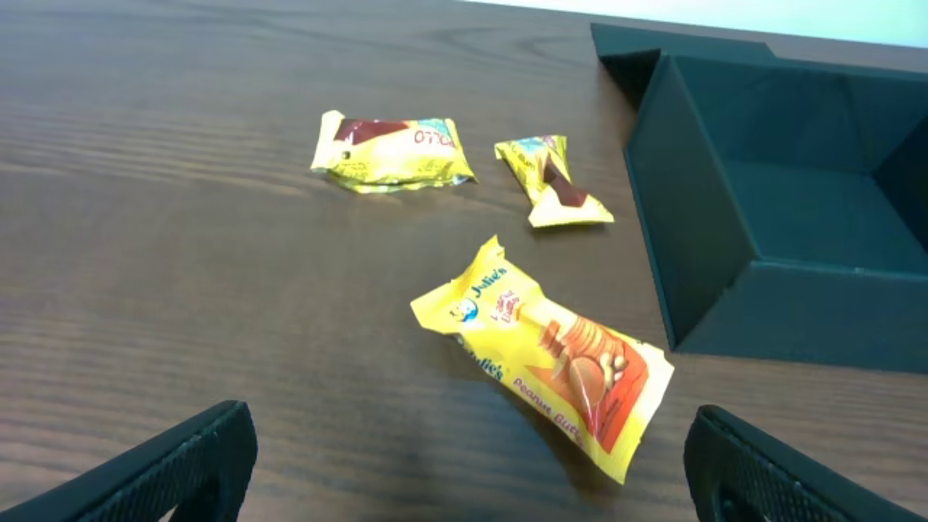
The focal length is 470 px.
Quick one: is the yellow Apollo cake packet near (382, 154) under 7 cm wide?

yes

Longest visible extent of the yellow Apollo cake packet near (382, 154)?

9.5 cm

